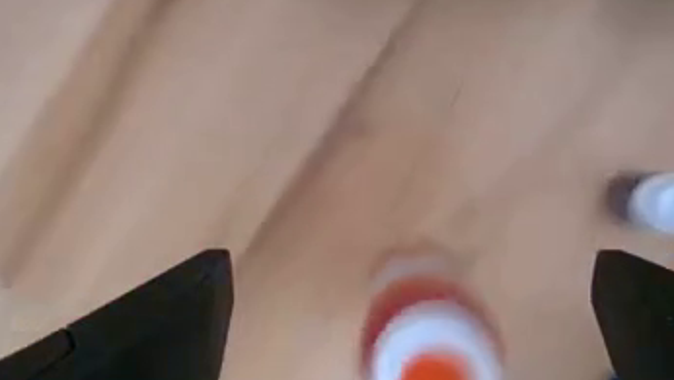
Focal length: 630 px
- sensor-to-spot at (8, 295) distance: 242 millimeters.
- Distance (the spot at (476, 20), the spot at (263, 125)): 86 millimeters.
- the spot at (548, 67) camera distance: 223 millimeters.
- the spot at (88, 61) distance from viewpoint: 235 millimeters.
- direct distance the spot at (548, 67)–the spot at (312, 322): 126 millimeters.
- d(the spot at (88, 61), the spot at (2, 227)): 70 millimeters.
